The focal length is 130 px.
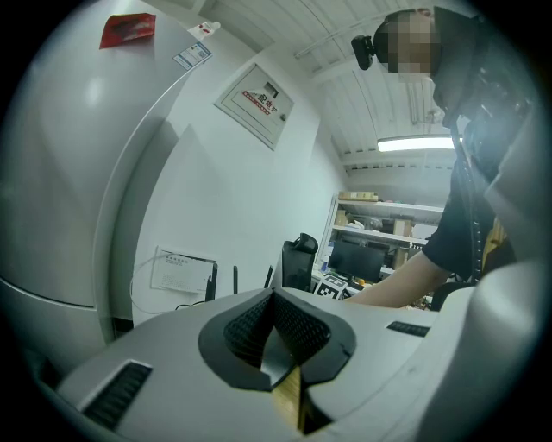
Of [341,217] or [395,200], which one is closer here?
[341,217]

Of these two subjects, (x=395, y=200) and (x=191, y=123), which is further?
(x=395, y=200)

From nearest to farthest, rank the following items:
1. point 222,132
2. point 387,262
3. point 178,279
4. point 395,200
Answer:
1. point 178,279
2. point 222,132
3. point 387,262
4. point 395,200

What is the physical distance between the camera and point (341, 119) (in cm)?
152.7

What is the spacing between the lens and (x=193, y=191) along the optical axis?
561 millimetres

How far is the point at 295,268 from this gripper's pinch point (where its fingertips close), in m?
1.084

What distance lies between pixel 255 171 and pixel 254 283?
0.776 metres

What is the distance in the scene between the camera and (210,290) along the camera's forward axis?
0.186 meters

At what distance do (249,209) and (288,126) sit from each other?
73.8 centimetres

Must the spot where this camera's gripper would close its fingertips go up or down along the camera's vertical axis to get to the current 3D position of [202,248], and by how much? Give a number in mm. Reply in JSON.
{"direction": "down", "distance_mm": 84}

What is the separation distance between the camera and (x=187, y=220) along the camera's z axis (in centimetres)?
56.1

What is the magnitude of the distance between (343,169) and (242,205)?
94.43 inches

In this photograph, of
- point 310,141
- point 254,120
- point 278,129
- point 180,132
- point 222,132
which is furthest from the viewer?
point 310,141

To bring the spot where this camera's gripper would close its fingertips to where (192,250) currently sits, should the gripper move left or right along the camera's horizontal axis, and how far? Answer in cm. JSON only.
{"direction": "left", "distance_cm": 42.7}

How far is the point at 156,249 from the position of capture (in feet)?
1.553

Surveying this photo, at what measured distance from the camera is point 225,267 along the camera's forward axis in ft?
2.385

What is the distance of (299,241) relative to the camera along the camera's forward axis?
3.688ft

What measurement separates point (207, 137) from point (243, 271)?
2.668ft

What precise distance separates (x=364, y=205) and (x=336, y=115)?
138.8 centimetres

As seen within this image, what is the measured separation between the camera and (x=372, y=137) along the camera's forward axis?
1.587 meters

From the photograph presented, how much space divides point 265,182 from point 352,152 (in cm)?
223.9

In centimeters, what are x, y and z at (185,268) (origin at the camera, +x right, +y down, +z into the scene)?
(-44.7, 23.1, 55.9)

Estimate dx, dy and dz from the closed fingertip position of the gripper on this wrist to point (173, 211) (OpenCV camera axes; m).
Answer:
(-0.475, -0.100, 0.402)

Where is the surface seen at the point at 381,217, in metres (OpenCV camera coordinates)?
(1.825, -0.070, 1.876)

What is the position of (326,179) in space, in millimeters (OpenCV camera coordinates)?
(767, -631, 1829)

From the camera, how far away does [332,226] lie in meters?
1.928

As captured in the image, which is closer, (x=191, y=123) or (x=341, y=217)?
(x=191, y=123)
